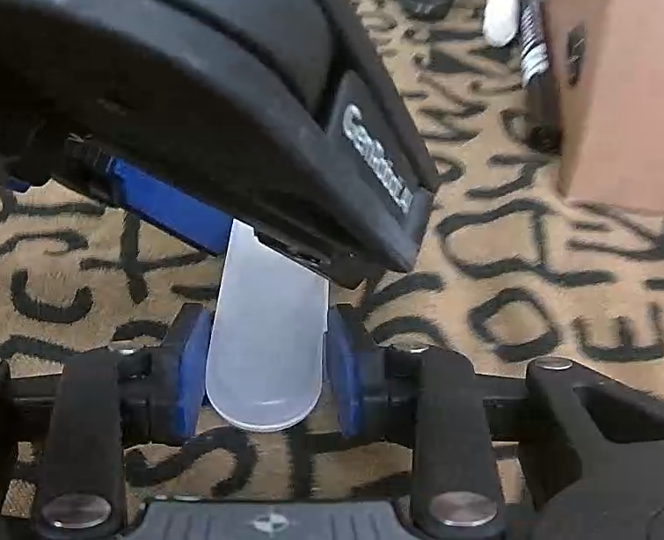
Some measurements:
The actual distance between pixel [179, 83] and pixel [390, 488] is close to 120 mm.
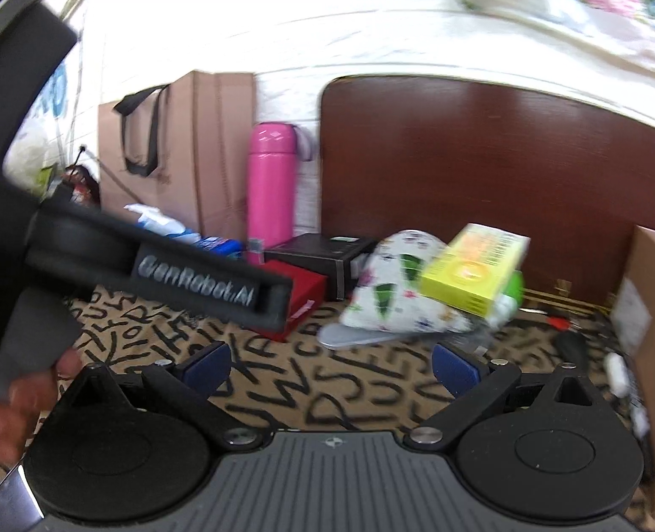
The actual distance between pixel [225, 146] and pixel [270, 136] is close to 73 mm.
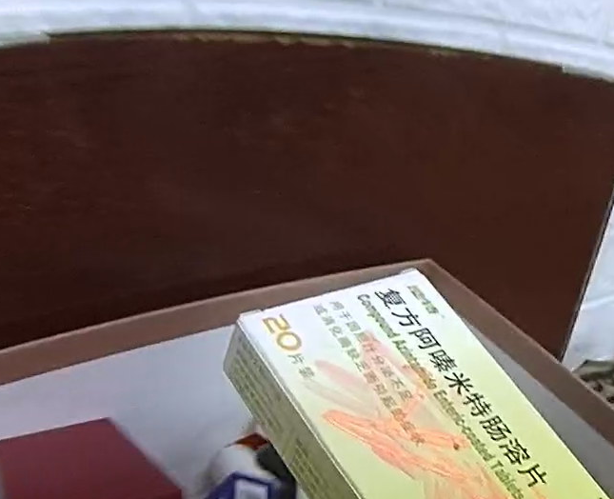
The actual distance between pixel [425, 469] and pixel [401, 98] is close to 218 mm.
